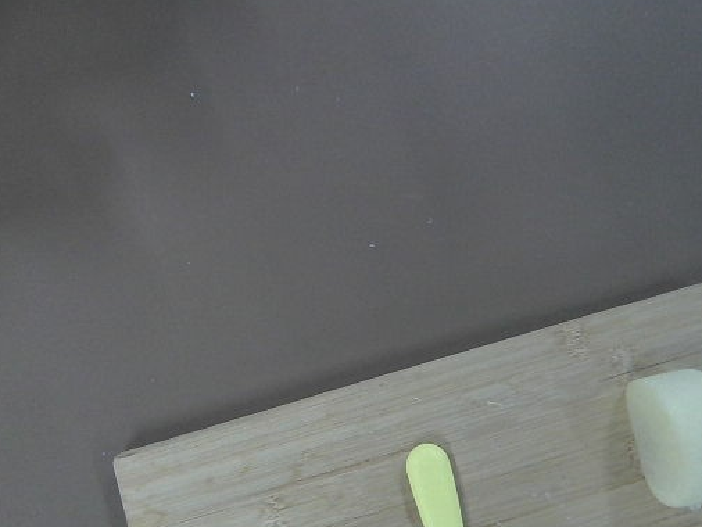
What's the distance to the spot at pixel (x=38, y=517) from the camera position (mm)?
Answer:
I'd say 322 millimeters.
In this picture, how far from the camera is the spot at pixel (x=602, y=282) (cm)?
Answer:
I'd say 36.4 centimeters.
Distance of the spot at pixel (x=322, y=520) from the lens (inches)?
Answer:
Depth: 12.5 inches.
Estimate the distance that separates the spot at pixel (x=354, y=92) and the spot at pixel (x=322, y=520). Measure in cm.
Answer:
~23.5 centimeters
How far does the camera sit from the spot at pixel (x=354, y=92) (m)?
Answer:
About 0.376 meters from the camera.
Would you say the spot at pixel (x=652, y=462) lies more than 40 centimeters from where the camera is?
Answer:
no
